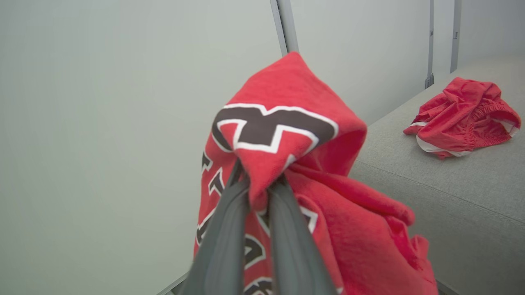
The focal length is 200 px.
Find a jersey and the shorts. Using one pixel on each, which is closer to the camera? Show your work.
Jersey: at (286, 135), depth ≈ 8.5 cm
Shorts: at (463, 117), depth ≈ 39.7 cm
Depths: 8.5 < 39.7
Answer: jersey
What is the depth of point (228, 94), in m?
0.617
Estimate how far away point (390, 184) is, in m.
0.456
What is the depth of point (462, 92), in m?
0.405
